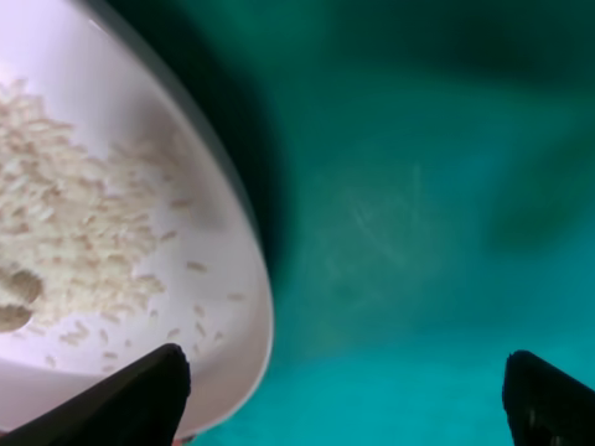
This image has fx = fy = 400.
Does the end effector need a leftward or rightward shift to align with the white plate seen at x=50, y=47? Left.
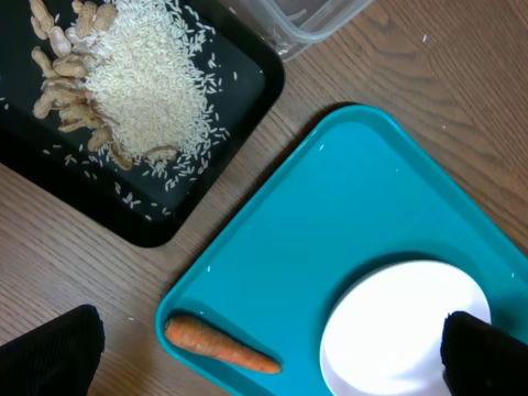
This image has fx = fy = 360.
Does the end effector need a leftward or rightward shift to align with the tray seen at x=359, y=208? Right.
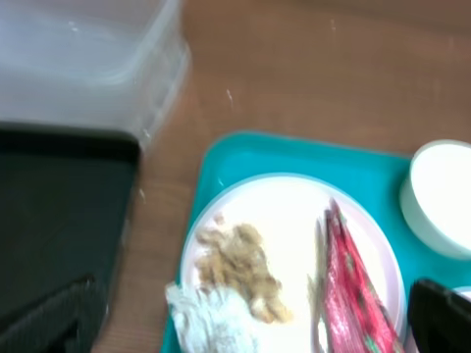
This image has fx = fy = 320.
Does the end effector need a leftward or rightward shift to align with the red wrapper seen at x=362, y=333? Right.
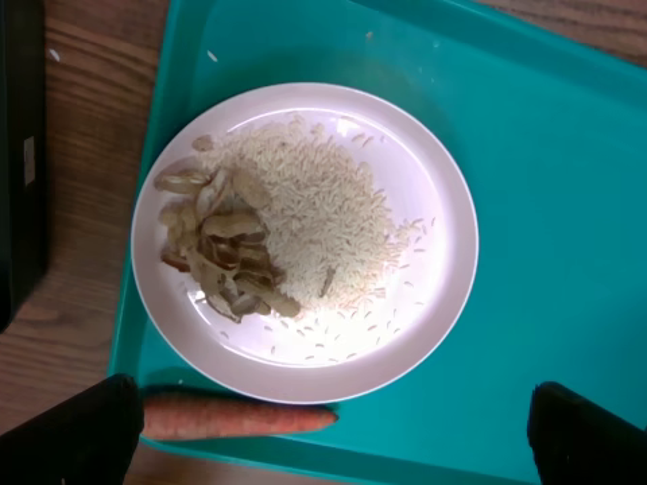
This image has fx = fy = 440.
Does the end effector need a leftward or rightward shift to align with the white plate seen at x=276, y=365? Left.
